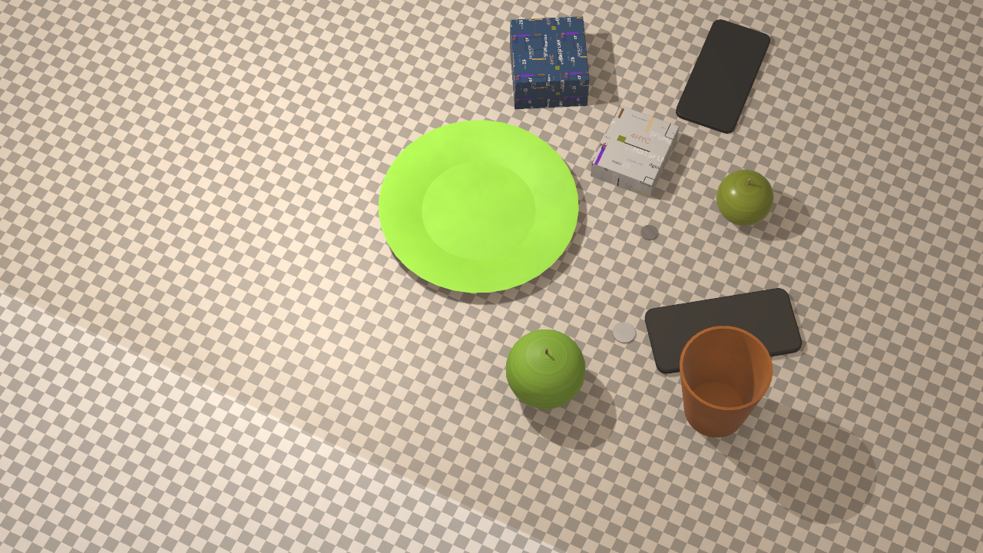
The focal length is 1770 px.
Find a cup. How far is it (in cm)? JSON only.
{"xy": [723, 379], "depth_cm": 183.4}
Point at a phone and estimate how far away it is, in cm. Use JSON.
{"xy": [723, 76], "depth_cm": 201.6}
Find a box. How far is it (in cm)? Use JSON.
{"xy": [634, 151], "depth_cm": 194.4}
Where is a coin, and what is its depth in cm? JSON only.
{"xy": [649, 232], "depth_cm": 192.7}
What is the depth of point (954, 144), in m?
1.982
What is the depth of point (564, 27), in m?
1.993
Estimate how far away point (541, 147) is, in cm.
196.3
